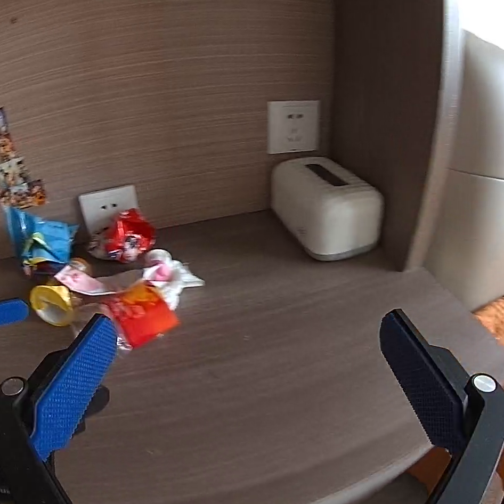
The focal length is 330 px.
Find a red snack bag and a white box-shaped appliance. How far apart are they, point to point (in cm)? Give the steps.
Red snack bag: at (129, 236), depth: about 41.8 cm
White box-shaped appliance: at (324, 205), depth: about 39.4 cm
Offset across the image: about 25.5 cm
Depth offset = 41.8 - 39.4 = 2.4 cm
Total distance = sqrt(offset across the image^2 + depth offset^2) = sqrt(25.5^2 + 2.4^2) = 25.6 cm
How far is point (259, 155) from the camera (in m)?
0.507
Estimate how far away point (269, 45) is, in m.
0.424
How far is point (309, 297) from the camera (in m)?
0.374
